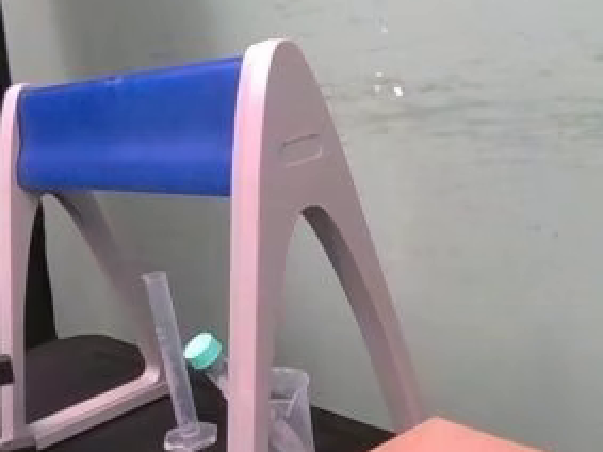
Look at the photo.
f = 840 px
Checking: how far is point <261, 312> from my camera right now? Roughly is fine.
41 centimetres
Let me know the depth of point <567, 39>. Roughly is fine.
73 centimetres
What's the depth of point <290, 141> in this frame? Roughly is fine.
42 centimetres
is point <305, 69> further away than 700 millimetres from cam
no
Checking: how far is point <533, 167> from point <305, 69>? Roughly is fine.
41 centimetres
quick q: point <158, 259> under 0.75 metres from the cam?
no
